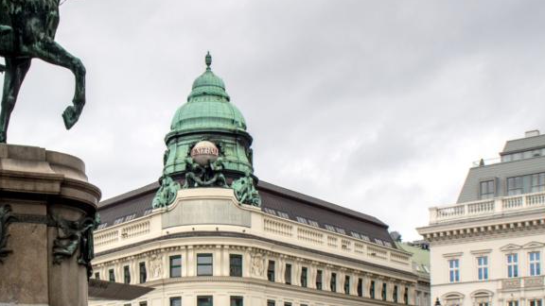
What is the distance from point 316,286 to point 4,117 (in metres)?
66.2

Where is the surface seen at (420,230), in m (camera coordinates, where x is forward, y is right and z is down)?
(76.20, 11.02, 5.82)

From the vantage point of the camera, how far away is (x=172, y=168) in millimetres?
78642

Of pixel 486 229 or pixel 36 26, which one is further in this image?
pixel 486 229

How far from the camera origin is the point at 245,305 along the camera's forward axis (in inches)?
2768

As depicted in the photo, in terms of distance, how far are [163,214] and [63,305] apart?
60521mm

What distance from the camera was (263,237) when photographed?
72.8 metres

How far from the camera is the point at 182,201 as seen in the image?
71852 millimetres

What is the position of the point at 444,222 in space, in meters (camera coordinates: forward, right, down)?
(75.26, 12.61, 5.12)

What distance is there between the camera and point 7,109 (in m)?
13.5

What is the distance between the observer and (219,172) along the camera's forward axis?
7403cm

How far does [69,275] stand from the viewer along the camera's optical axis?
41.0ft

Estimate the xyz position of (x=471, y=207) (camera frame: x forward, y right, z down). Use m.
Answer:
(74.53, 14.47, 3.96)

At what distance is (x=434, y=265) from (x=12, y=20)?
213 ft

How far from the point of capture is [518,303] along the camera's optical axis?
2780 inches

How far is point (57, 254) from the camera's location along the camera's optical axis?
12.3 meters

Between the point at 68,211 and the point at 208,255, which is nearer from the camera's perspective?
the point at 68,211

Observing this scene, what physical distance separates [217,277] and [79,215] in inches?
2256

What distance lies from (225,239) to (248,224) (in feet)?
8.62

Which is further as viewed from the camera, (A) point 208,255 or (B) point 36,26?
(A) point 208,255

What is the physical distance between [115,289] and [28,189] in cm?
837
